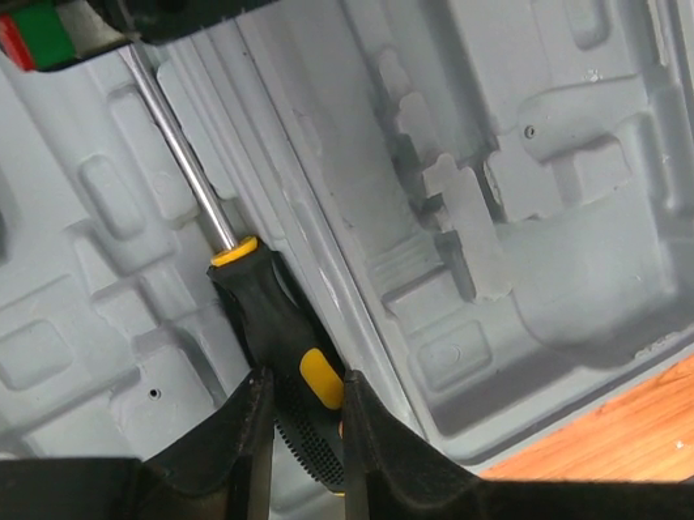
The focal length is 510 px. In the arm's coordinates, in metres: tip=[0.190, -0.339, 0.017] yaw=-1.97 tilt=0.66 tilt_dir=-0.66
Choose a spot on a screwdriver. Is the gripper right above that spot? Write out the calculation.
Screwdriver: at (280, 332)
Going straight down, the gripper lands at: (307, 381)
Error right in the image ≈ -0.009 m
Error up in the image ≈ 0.018 m
Image right, in the arm's axes = (cos(yaw), sin(yaw)) = (cos(-1.97), sin(-1.97)) = (-0.389, -0.921)
Image up, in the arm's axes = (-sin(yaw), cos(yaw)) = (0.921, -0.389)
Move = error right × image right + error up × image up = -0.009 × (-0.389, -0.921) + 0.018 × (0.921, -0.389) = (0.020, 0.001) m
Target = tip + move = (0.190, -0.339) + (0.020, 0.001) = (0.210, -0.338) m
Distance to move = √(0.020² + 0.001²) = 0.02002 m
Lined up (within 0.02 m)? 0.02002 ≥ 0.02, so no
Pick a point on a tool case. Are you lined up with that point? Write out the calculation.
Tool case: at (480, 182)
Going straight down, the gripper lands at: (307, 381)
Error right in the image ≈ 0.053 m
Error up in the image ≈ 0.057 m
Image right, in the arm's axes = (cos(yaw), sin(yaw)) = (cos(-1.97), sin(-1.97)) = (-0.389, -0.921)
Image up, in the arm's axes = (-sin(yaw), cos(yaw)) = (0.921, -0.389)
Move = error right × image right + error up × image up = 0.053 × (-0.389, -0.921) + 0.057 × (0.921, -0.389) = (0.032, -0.071) m
Target = tip + move = (0.190, -0.339) + (0.032, -0.071) = (0.222, -0.410) m
Distance to move = √(0.032² + (-0.071)²) = 0.078 m
Lined up (within 0.02 m)? 0.078 ≥ 0.02, so no
